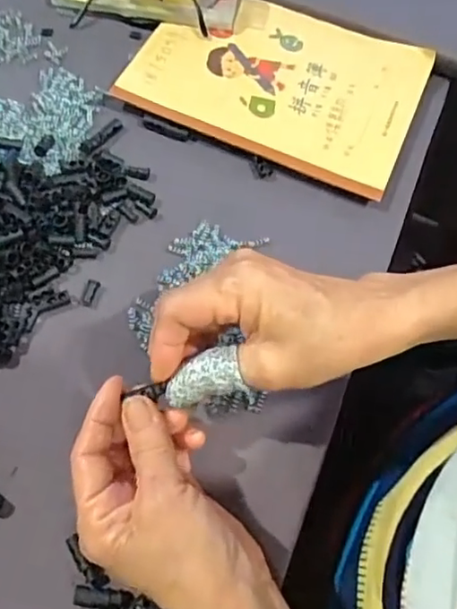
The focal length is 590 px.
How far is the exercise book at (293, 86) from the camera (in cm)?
44.5
